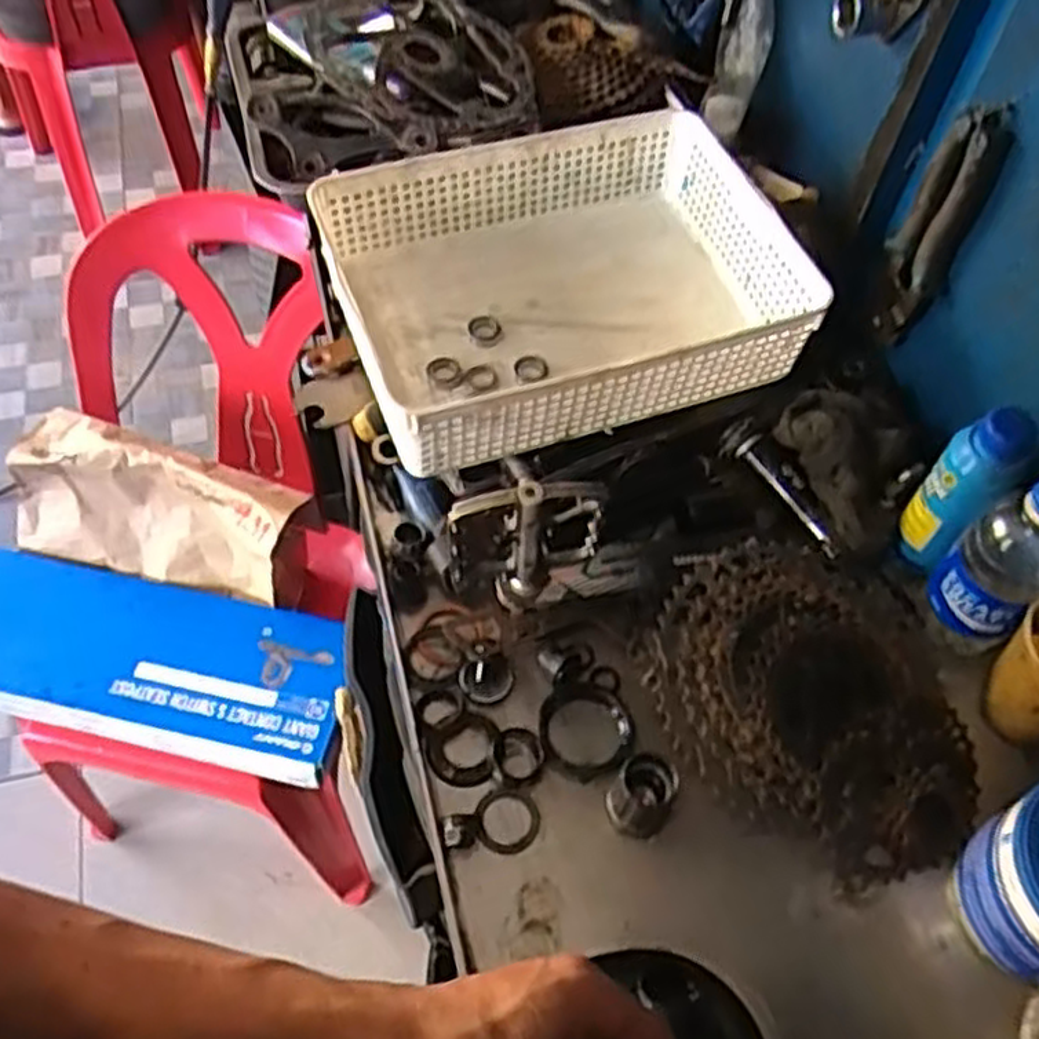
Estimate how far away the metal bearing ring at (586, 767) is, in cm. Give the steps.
Opposite edges: (586, 682), (586, 782)
Physical span ≈ 6.5 cm
Apparent span = 782 - 682 = 100 px
Focal length ≈ 930 px
Depth = focal length · physical span / apparent span = 930 · 6.5 / 100 = 60.5 cm
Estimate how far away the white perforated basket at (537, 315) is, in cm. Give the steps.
Opposite edges: (352, 338), (785, 222)
Physical span ≈ 34.4 cm
Apparent span = √((785 - 352)² + (338 - 222)²) = 448 px
Depth = focal length · physical span / apparent span = 930 · 34.4 / 448 = 71.4 cm
